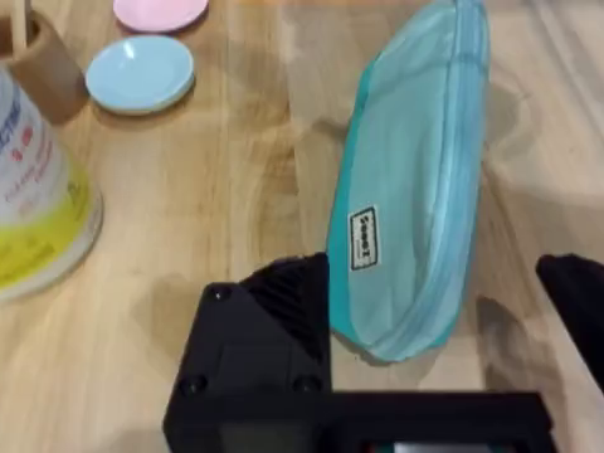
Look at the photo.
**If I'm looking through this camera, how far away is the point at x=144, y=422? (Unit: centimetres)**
24.3 cm

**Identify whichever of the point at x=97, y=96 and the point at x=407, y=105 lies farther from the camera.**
the point at x=97, y=96

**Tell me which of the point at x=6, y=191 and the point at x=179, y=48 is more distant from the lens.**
the point at x=179, y=48

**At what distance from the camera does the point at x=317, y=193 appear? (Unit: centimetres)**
30.9 cm

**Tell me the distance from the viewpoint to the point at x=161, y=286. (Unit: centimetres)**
28.0 cm

